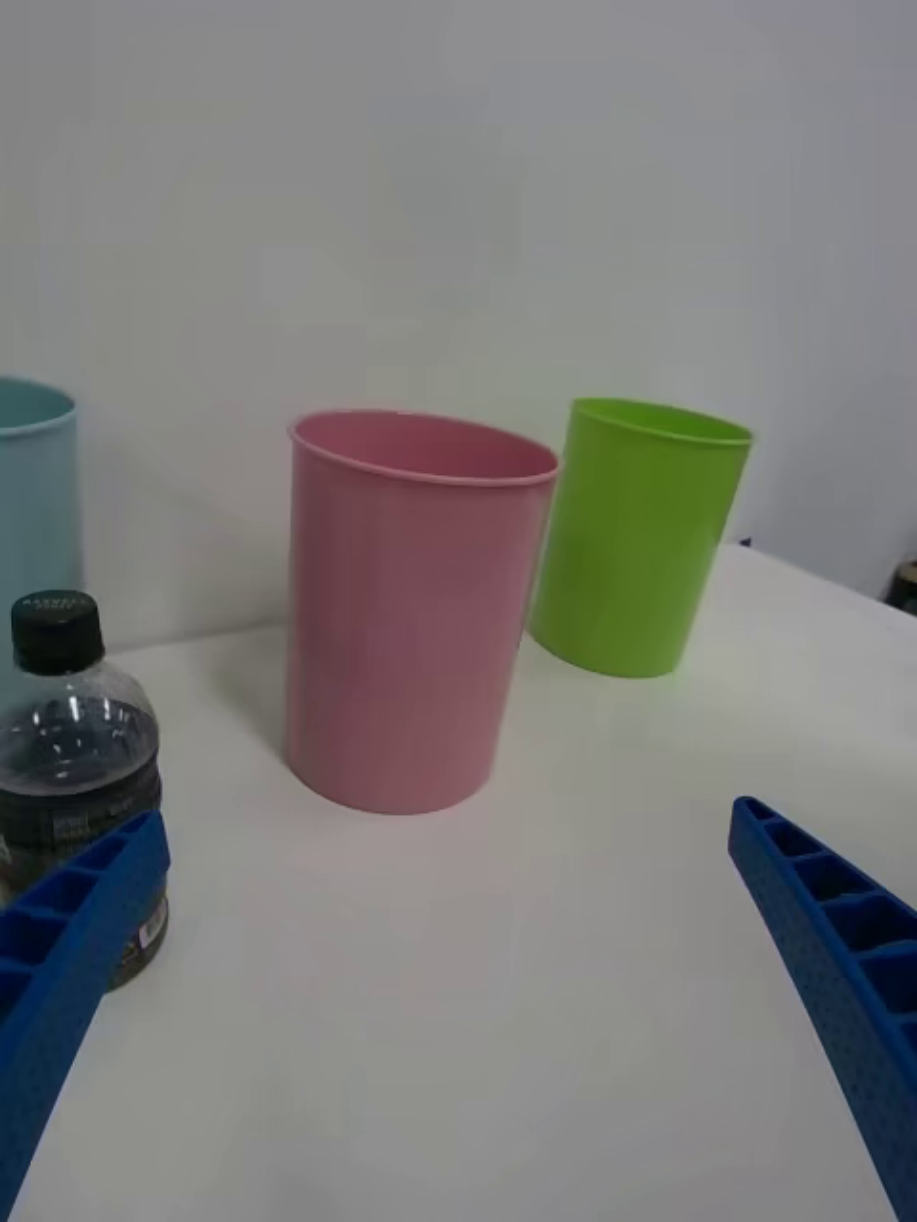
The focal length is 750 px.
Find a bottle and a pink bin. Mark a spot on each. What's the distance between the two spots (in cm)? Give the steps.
Bottle: pixel (77, 764), depth ~ 28.7 cm
Pink bin: pixel (411, 611), depth ~ 40.6 cm
Offset in the image plane ~ 13.5 cm
Depth offset = 40.6 - 28.7 = 11.9 cm
Total distance = sqrt(offset in the image plane**2 + depth offset**2) = sqrt(13.5**2 + 11.9**2) = 18.0 cm
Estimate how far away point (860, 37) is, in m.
0.795
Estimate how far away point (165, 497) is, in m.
0.567
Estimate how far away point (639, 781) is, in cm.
53.2
